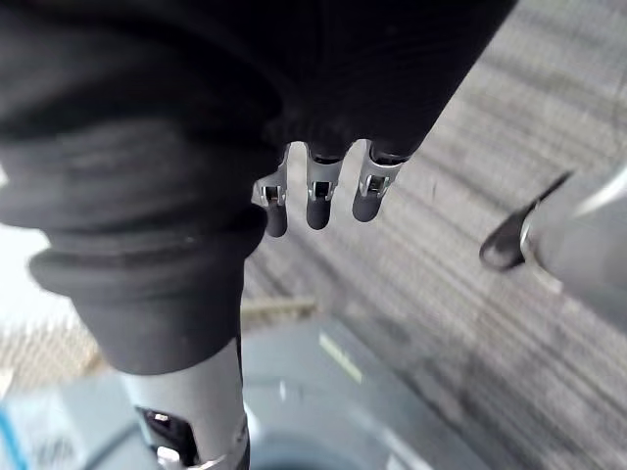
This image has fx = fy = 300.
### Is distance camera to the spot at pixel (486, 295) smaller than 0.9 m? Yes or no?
Yes

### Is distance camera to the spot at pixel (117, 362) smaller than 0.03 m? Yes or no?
No

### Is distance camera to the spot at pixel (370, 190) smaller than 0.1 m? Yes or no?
No

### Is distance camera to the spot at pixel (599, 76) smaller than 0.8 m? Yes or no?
Yes

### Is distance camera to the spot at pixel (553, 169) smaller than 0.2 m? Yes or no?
No

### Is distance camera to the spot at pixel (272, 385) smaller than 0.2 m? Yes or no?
No

